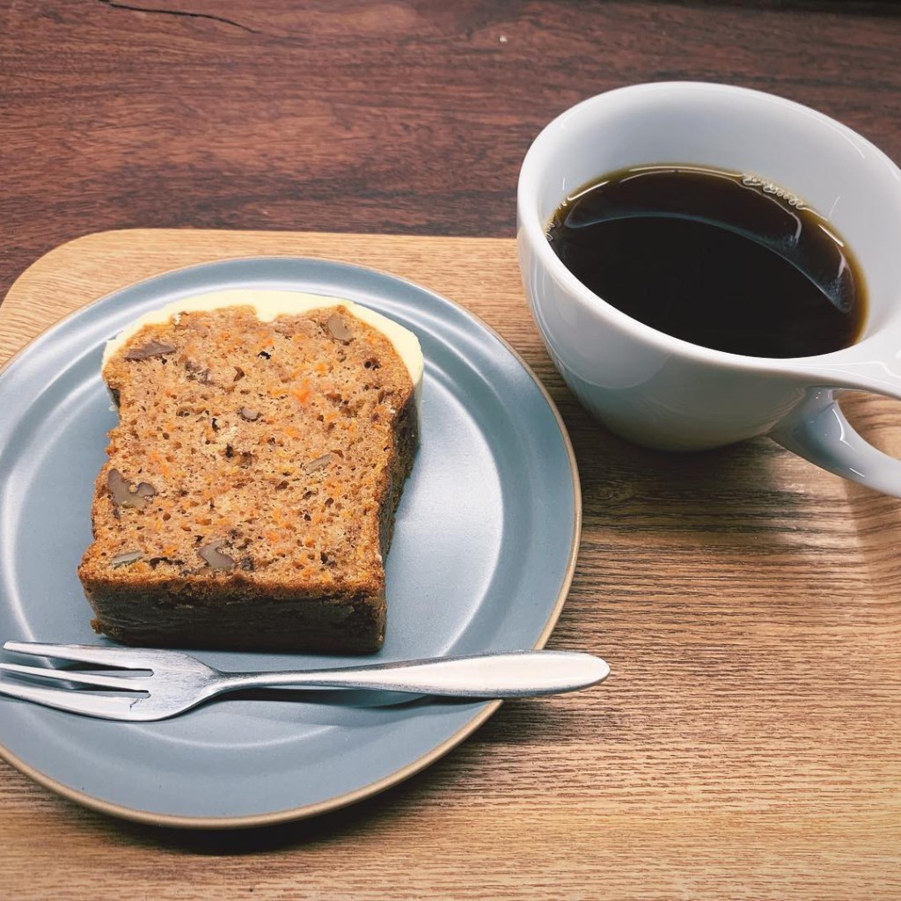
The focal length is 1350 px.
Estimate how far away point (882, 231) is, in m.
0.326
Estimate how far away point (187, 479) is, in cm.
31.9
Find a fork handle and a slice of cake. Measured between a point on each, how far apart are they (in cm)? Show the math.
Fork handle: at (450, 675), depth ≈ 29.4 cm
Slice of cake: at (252, 474), depth ≈ 31.9 cm
Gap across the image ≈ 6.4 cm
Depth gap = 31.9 - 29.4 = 2.5 cm
Distance = √(gap across the image² + depth gap²) = √(6.4² + 2.5²) = 6.9 cm
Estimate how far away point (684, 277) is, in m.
0.334
